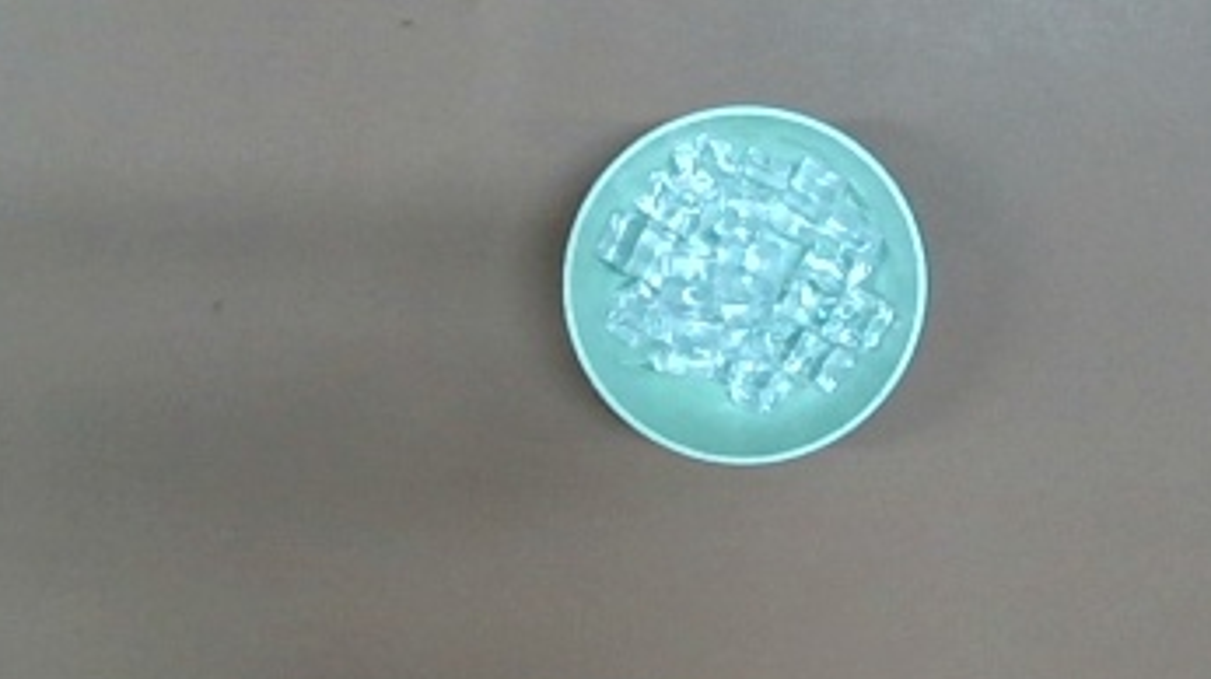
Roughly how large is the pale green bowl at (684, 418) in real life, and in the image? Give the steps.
Real size ≈ 13.5 cm
Edge pixels: (565, 285), (925, 285)
Size in the image = 925 - 565 = 360 px
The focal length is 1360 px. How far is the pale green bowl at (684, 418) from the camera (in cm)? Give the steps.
Depth = focal length · real size / size in the image = 1360 · 13.5 / 360 = 51.0 cm
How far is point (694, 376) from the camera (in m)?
0.53
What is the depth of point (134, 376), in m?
0.57
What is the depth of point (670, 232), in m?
0.52
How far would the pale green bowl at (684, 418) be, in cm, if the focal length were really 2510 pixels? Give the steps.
Depth = focal length · real size / size in the image = 2510 · 13.5 / 360 = 94.1 cm
